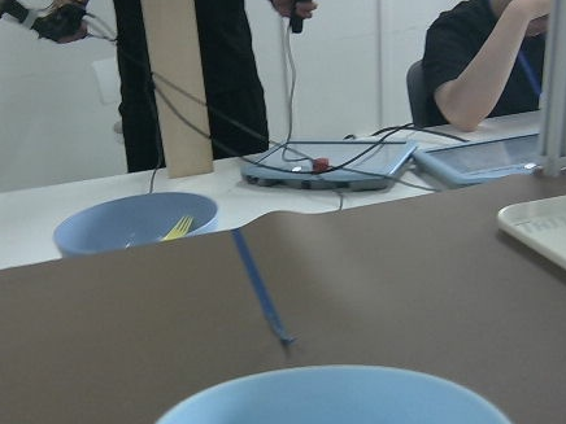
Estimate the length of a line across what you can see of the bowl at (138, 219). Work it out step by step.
Actual span ≈ 19.8 cm
Opposite edges: (54, 235), (216, 206)
Apparent span = √((216 − 54)² + (235 − 206)²) = 165 px
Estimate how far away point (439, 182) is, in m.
1.017
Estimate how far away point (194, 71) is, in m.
1.163
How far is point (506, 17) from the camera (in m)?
1.257
